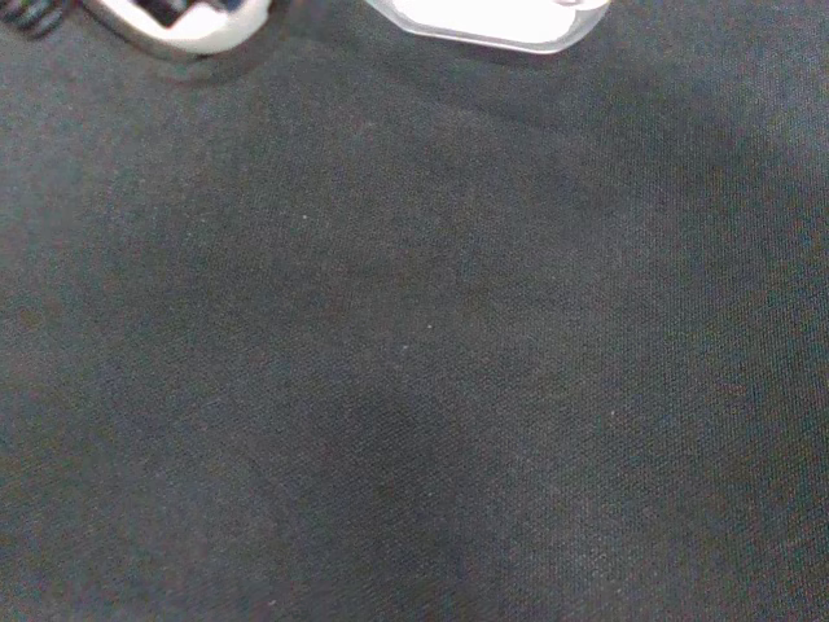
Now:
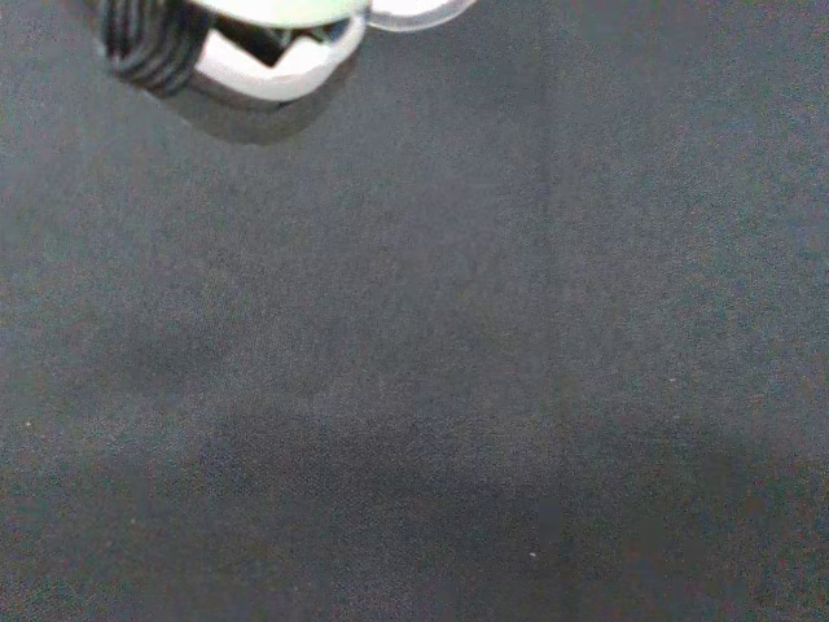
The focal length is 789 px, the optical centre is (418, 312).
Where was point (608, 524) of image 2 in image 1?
out of view
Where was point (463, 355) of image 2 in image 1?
[780, 181]
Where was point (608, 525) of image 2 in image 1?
out of view
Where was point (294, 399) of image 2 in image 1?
[591, 212]
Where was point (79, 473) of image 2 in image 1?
[363, 268]
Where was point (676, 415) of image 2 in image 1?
out of view
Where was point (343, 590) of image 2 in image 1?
[664, 416]
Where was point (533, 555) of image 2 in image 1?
out of view
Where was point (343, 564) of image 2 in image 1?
[662, 390]
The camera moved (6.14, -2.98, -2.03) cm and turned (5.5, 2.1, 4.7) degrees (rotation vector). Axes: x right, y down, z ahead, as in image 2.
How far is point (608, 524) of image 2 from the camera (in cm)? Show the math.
In image 1: out of view, so can't triangulate
Estimated depth ≈ 18.6 cm
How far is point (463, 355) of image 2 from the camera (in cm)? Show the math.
In image 1: (780, 181)
Lens distortion: small
Corrected for the turn = (780, 181) rotated by (-5.5, -2.1, -4.7) degrees = (733, 232)
Parallax in x = 733 - 463 = 270 px
Pixels from centre = 733 - 418 = 315 px
Depth = (focal length × move right - pixels from centre × move ahead) / parallax = (789 × 6.14 - 315 × (-2.03)) / 270 = (4844.46 - (-639.45)) / 270 = 5483.91 / 270 = 20.3 cm
